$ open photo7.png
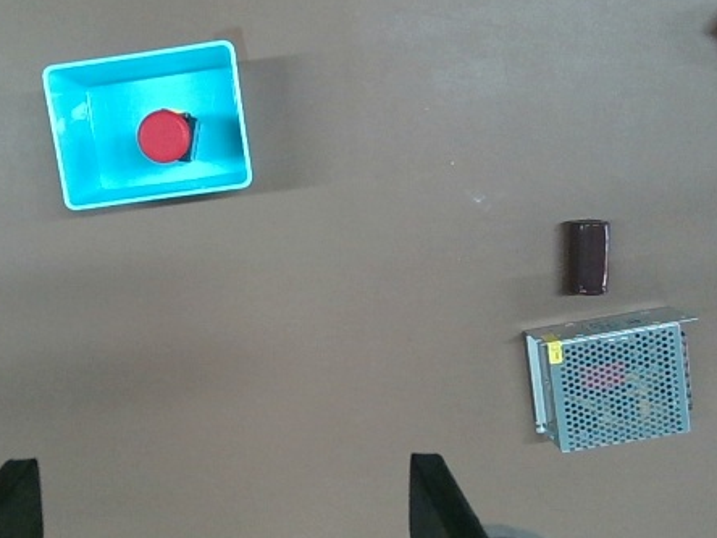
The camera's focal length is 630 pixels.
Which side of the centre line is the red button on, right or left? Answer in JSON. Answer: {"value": "left"}
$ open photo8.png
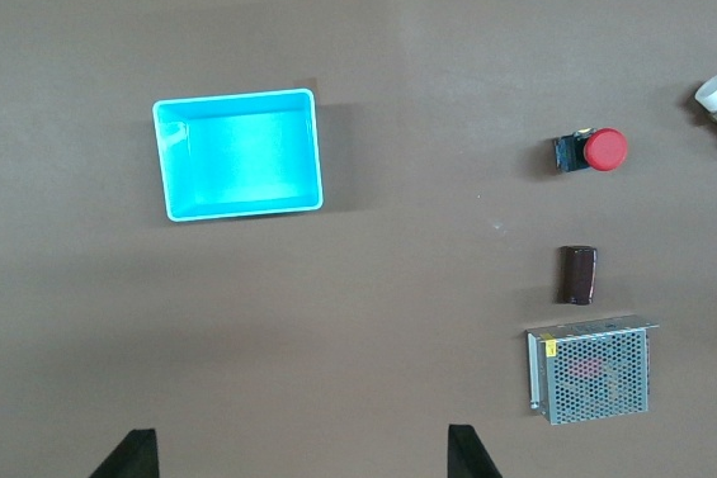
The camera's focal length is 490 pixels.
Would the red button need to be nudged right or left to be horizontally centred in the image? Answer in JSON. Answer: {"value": "left"}
